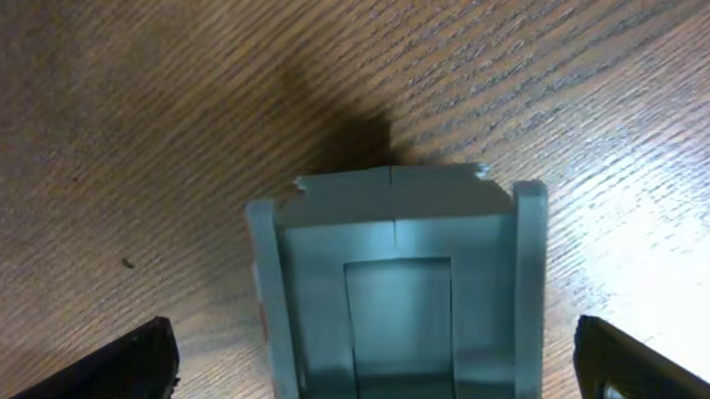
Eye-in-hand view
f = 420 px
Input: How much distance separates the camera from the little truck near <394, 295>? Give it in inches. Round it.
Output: 3 in
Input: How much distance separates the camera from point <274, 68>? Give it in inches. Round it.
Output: 5 in
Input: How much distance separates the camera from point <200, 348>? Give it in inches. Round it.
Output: 6 in
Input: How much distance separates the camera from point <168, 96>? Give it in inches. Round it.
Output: 5 in
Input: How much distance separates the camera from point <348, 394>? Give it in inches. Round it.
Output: 3 in
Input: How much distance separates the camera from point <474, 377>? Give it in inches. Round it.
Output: 3 in
